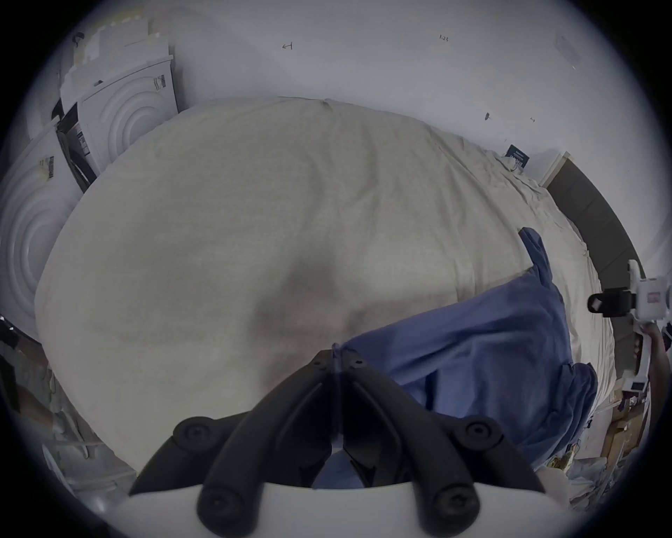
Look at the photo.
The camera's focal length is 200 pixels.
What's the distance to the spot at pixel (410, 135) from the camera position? 49.0 cm.
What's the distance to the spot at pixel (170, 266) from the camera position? 18.1 cm.
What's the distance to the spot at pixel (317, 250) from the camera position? 21.6 cm.
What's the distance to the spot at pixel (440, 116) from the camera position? 67.4 cm.
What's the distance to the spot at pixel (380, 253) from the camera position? 22.5 cm.
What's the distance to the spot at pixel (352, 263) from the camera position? 21.3 cm.
